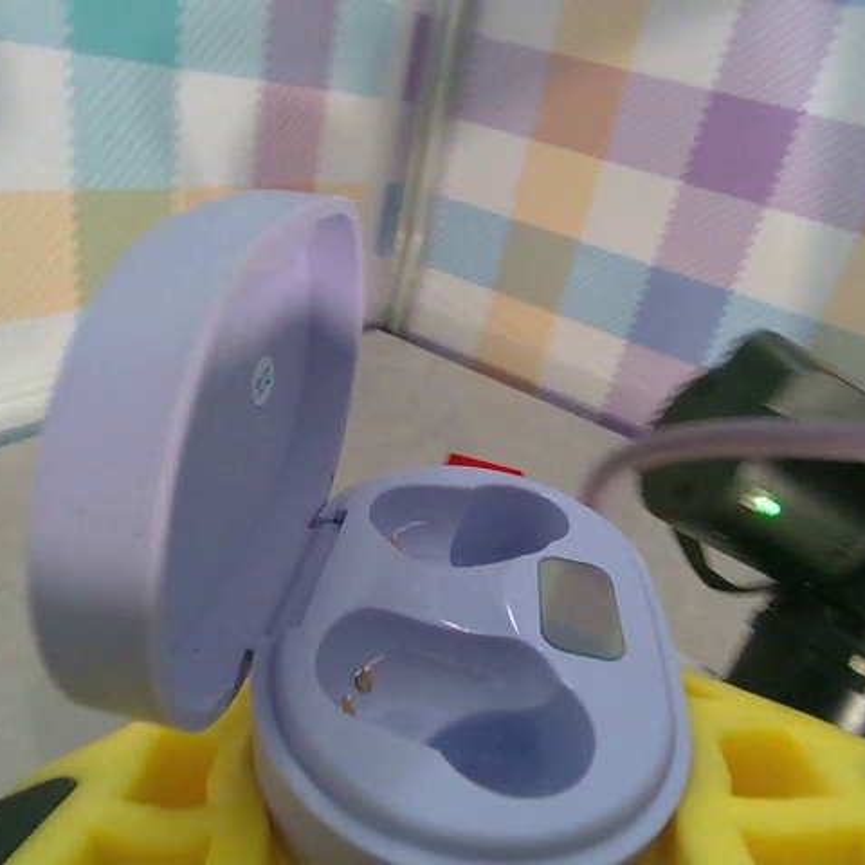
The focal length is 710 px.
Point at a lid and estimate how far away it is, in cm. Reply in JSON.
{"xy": [244, 451], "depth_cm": 8.1}
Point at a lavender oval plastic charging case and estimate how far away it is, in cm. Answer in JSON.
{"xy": [447, 631], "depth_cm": 6.9}
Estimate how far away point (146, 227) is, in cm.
55.7
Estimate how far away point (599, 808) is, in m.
0.05
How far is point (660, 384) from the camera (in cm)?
79.8
